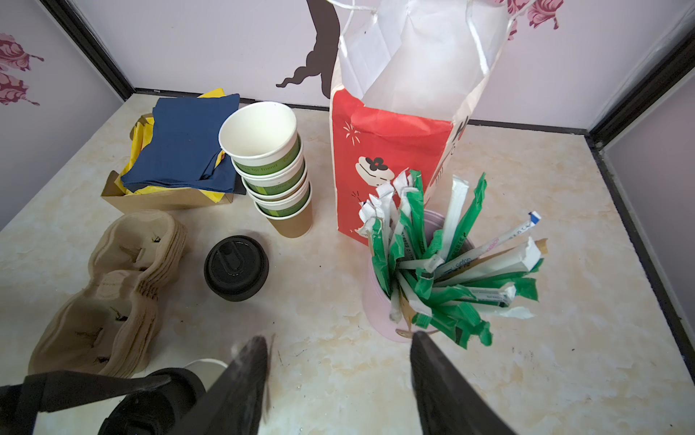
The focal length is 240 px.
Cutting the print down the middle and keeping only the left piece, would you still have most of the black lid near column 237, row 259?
yes
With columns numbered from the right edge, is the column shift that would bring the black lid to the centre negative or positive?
negative
